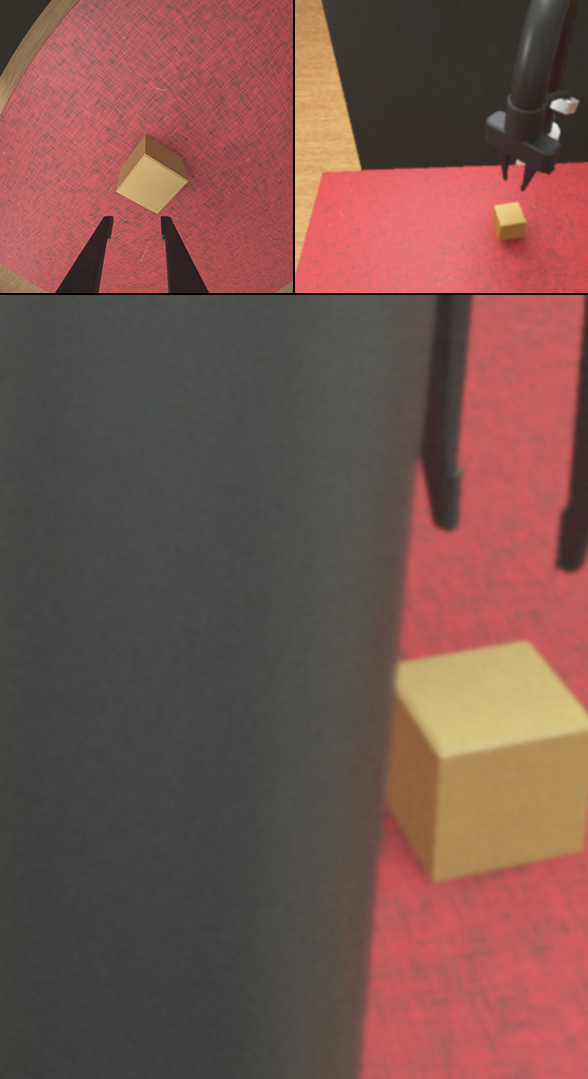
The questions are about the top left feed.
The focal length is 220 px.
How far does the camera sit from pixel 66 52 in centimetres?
20.1

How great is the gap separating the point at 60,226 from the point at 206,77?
27.2 cm

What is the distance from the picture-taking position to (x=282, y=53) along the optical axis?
195 mm

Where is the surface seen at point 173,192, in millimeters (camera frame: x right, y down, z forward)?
(25, 43, 207)

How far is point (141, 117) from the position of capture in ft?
0.75

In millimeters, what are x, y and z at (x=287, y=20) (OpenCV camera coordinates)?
(148, -135, 180)

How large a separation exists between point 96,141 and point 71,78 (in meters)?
0.07

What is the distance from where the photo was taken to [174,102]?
0.22 meters

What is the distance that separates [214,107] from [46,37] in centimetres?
78.4

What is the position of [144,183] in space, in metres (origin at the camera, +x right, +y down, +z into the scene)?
(-0.002, 0.034, 0.203)

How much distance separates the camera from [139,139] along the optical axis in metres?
0.24

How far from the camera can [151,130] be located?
0.23m

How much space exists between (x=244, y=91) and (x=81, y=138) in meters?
0.18

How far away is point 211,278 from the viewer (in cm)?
34.9

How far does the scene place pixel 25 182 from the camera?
265 millimetres

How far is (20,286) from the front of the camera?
4.822 ft
